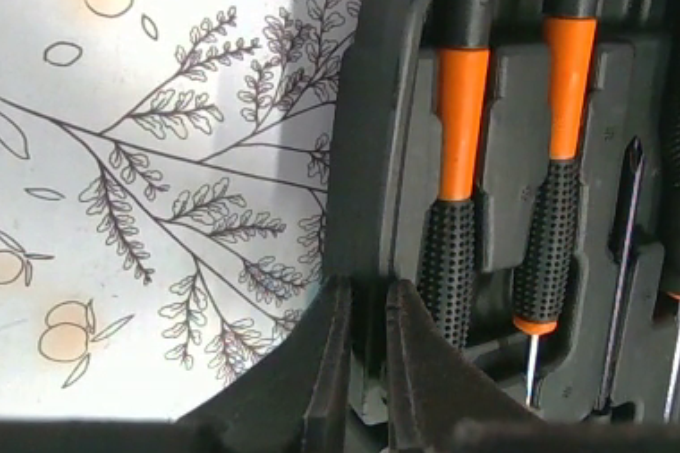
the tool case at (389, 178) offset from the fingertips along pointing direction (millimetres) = 7
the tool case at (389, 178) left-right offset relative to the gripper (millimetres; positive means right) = +5
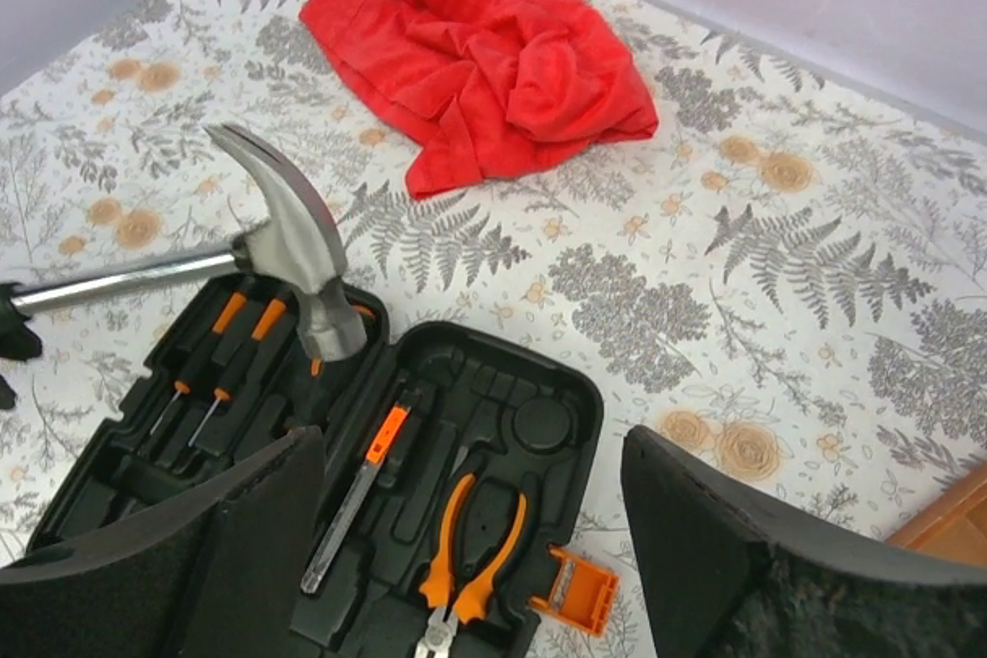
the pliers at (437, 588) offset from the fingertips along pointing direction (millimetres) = 49
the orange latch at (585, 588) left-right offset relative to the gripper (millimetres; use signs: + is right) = +66
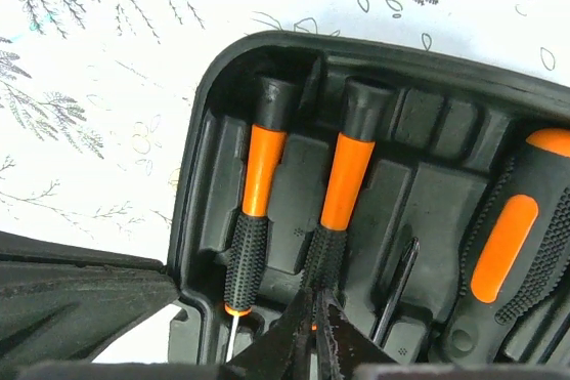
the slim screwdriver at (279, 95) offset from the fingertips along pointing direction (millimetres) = 33
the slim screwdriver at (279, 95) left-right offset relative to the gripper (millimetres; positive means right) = -11
